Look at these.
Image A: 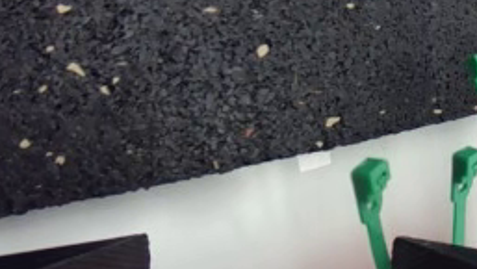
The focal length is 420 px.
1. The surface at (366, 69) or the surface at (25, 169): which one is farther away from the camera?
surface at (366, 69)
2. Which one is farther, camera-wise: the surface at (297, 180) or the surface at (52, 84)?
surface at (297, 180)
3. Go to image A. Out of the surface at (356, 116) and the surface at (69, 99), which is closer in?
surface at (69, 99)
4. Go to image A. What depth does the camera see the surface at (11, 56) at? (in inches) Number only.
4.7
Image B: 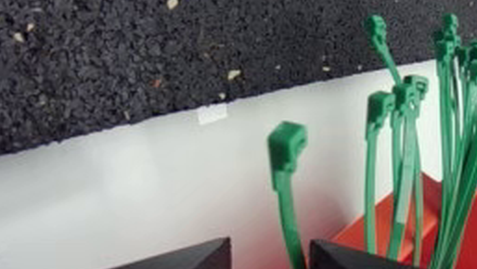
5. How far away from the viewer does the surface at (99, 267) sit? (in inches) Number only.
5.8
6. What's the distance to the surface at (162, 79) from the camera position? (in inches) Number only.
5.7
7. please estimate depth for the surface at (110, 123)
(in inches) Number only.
5.3
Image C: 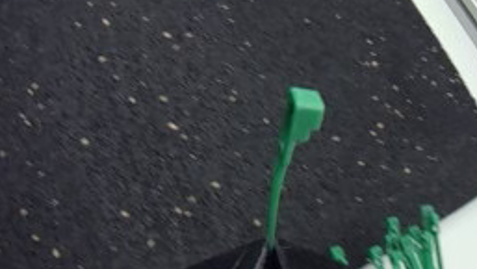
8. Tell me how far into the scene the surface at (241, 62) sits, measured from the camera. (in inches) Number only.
14.9
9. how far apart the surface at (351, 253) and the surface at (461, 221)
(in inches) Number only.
5.5
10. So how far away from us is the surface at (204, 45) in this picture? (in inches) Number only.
14.9
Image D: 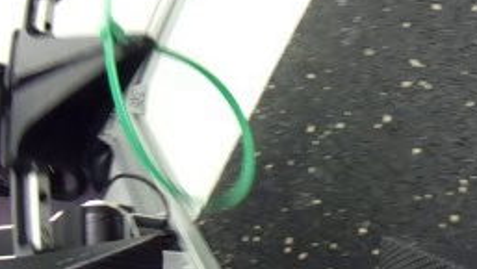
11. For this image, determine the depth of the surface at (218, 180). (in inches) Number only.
19.7
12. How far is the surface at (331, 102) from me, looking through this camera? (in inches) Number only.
14.8
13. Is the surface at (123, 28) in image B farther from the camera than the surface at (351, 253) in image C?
No.
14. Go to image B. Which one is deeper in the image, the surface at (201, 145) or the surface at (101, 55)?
surface at (201, 145)
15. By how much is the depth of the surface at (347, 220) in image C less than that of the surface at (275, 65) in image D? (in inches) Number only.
4.7
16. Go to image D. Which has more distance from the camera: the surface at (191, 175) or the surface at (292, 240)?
surface at (191, 175)
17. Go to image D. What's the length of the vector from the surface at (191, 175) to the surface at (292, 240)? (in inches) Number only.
9.1
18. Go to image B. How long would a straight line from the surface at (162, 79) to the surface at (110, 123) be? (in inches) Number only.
1.0
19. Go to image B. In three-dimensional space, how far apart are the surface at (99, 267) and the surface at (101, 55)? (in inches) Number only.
3.0
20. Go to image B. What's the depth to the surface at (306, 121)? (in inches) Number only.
8.3
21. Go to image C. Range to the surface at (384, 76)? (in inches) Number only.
16.1
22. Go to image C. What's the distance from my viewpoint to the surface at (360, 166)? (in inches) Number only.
14.2
